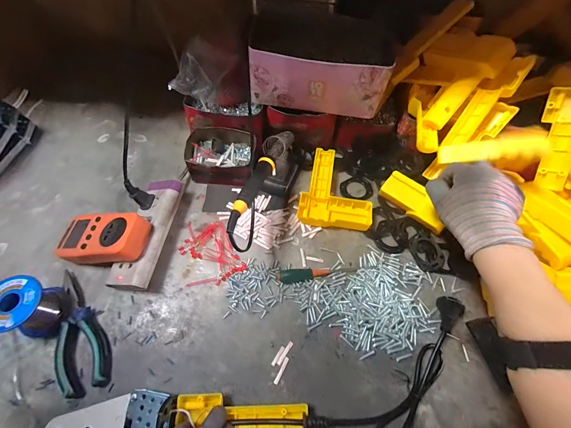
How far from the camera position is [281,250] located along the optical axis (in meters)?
0.417

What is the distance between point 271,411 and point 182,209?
31.3 cm

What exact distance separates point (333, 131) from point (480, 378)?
1.402 ft

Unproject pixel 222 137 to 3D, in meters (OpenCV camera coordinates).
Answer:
(-0.115, -0.140, 0.488)

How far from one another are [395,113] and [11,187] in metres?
0.676

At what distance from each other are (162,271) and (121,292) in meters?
0.058

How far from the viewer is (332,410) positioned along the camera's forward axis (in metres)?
0.322

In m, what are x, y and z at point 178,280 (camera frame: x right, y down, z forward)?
(-0.156, 0.097, 0.389)

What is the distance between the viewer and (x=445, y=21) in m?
0.417

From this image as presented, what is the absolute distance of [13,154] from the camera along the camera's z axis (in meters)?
0.463

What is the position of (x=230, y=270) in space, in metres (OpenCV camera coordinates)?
(-0.082, 0.083, 0.394)

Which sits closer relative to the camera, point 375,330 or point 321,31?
point 375,330

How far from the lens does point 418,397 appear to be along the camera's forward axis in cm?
31.4

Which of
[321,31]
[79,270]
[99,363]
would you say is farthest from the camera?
[321,31]

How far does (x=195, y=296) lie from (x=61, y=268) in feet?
0.654

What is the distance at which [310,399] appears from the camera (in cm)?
32.5

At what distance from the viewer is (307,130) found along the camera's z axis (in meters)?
0.486

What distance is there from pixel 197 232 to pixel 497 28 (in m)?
0.669

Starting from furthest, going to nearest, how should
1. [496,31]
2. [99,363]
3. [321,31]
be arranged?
[496,31] → [321,31] → [99,363]

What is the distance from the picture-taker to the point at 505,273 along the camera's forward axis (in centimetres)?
25.5

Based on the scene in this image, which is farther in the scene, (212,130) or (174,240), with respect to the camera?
(212,130)

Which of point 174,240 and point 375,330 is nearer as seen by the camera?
point 375,330

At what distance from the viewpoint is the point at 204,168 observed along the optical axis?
1.498ft
